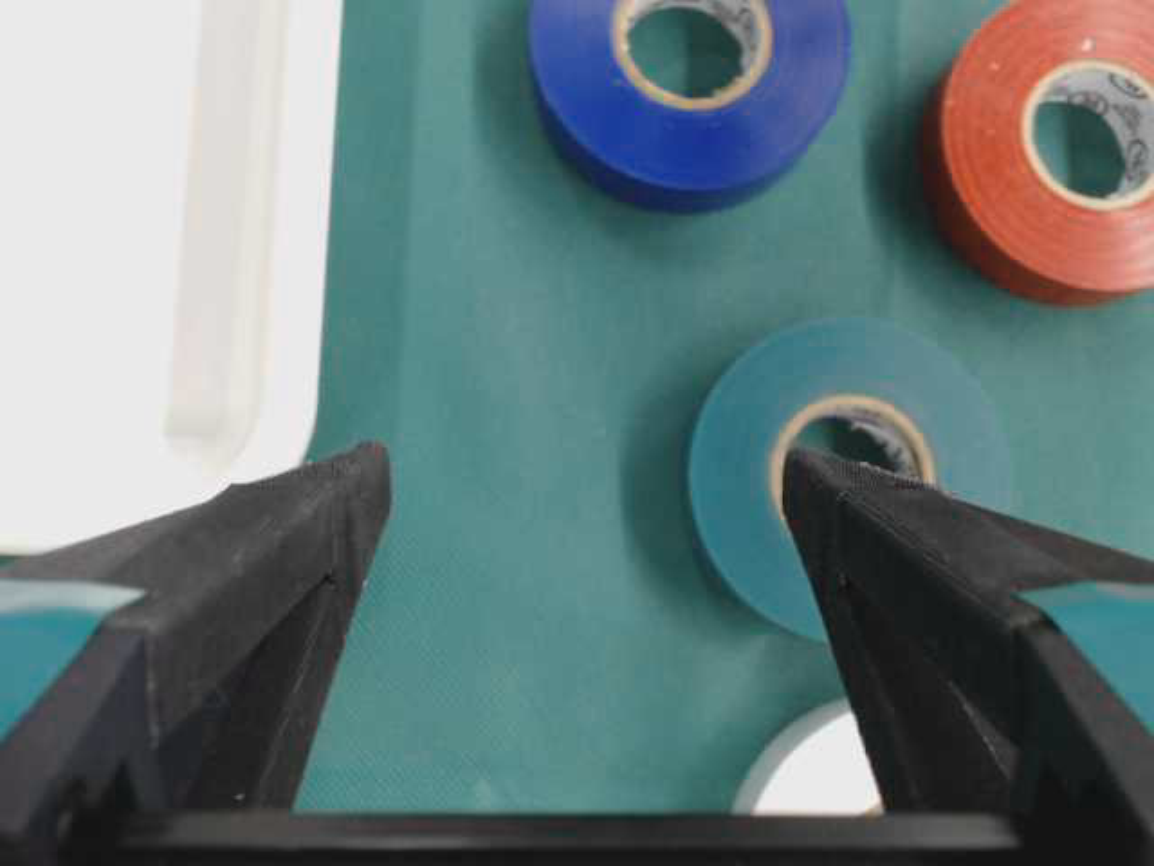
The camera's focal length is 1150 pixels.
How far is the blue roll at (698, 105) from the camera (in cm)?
26.6
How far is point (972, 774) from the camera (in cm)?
12.4
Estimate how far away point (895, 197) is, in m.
0.28
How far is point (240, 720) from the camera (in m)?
0.13
